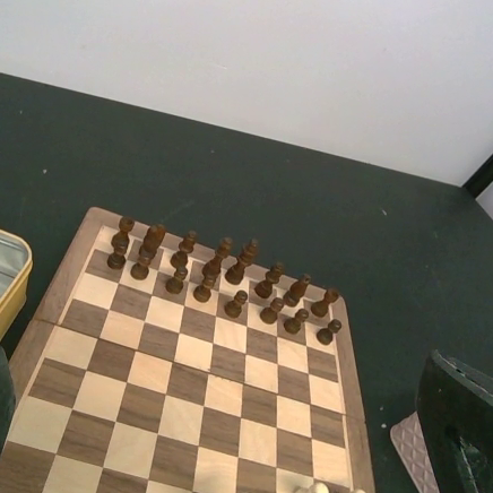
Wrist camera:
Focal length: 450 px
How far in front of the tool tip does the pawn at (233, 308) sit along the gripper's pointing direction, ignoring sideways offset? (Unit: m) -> That'd be 0.262 metres.
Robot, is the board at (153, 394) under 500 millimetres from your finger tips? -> Yes.
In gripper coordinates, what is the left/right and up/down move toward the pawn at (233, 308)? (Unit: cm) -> The sideways and vertical offset from the gripper's axis to the pawn at (233, 308) is 1.4 centimetres to the right and 17.0 centimetres down.
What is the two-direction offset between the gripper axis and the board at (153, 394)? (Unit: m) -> You'd move 0.048 metres to the left and 0.181 metres down.
